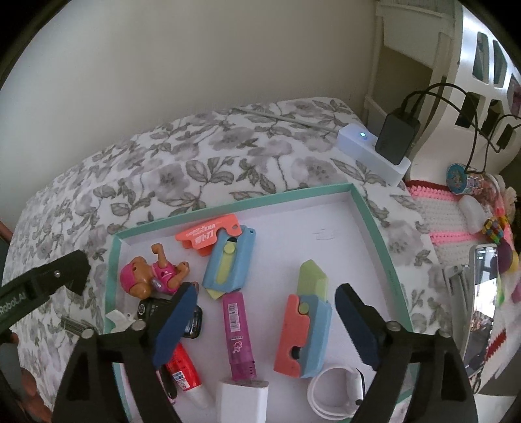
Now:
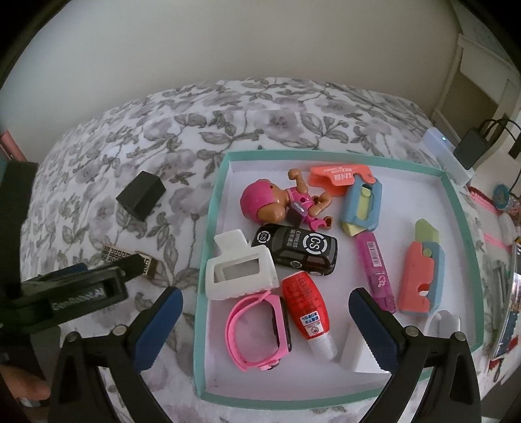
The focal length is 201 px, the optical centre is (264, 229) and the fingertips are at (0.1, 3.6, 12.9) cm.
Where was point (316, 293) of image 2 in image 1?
[179, 356]
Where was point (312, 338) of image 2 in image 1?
[184, 390]
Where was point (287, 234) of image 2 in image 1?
[150, 309]
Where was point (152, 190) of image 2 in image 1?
[81, 268]
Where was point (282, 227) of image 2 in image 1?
[153, 300]
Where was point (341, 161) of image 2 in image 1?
[207, 217]
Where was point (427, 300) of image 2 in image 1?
[298, 365]
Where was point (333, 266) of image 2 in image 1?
[195, 331]
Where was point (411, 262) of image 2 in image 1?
[284, 320]
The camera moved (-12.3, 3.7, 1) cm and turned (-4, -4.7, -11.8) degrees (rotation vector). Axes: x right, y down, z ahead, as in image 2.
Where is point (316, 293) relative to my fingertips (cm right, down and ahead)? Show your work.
Match in image 1: (179, 356)
Lens distortion: too large to triangulate
Estimated depth: about 14.3 cm
Right of the camera: about 4.0 cm
Down from the camera: about 4.8 cm
Offset = (right, down, depth) - fingertips = (4.0, 4.8, 14.3) - (0.1, 3.6, 12.9) = (3.9, 1.2, 1.4) cm
Between the fingers? maybe
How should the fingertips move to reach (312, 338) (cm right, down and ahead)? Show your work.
Match in image 1: (184, 390)
Lens distortion: too large to triangulate
Estimated depth: about 13.0 cm
Right of the camera: about 3.6 cm
Down from the camera: about 8.1 cm
Offset = (right, down, depth) - fingertips = (3.6, 8.1, 13.0) - (0.1, 3.6, 12.9) = (3.5, 4.5, 0.1) cm
Between the fingers? no
